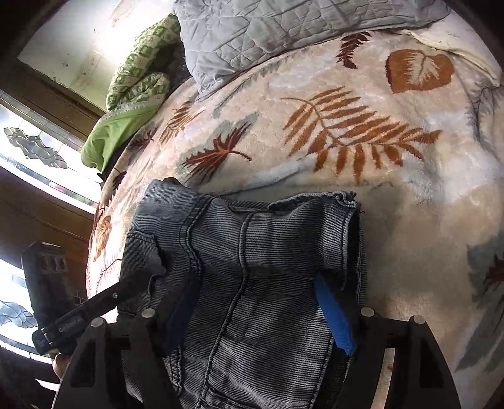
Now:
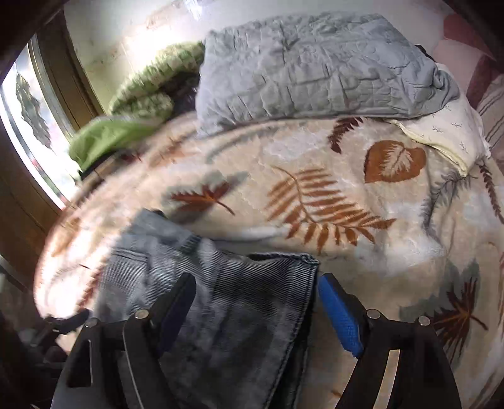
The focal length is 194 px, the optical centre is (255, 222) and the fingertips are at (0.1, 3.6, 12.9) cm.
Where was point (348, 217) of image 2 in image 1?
[384, 133]
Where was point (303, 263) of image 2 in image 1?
[336, 208]
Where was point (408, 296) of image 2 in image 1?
[476, 231]
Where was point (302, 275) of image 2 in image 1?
[335, 226]
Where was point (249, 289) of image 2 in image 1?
[276, 250]
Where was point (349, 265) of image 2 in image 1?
[398, 193]
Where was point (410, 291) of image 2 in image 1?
[477, 223]
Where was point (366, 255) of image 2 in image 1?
[416, 177]
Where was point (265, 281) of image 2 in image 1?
[294, 238]
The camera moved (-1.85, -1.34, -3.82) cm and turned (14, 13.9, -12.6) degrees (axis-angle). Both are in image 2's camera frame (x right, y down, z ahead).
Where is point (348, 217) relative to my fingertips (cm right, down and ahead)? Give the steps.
In image 1: (384, 133)
Lens distortion: too large to triangulate
Depth ≈ 20.1 cm
Right of the camera ≈ 10.4 cm
Down from the camera ≈ -0.5 cm
Offset = (right, down, depth) - fingertips = (10.4, -0.5, 20.1) - (0.1, 3.6, 12.9) = (10.3, -4.1, 7.2) cm
If I closed now, would that point be between the fingertips? no
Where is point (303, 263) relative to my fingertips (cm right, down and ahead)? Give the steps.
In image 1: (336, 208)
Lens distortion: too large to triangulate
Depth ≈ 13.8 cm
Right of the camera ≈ 3.5 cm
Down from the camera ≈ 3.1 cm
Offset = (right, down, depth) - fingertips = (3.5, 3.1, 13.8) - (0.1, 3.6, 12.9) = (3.4, -0.5, 0.9) cm
If I closed now, would that point be between the fingertips? maybe
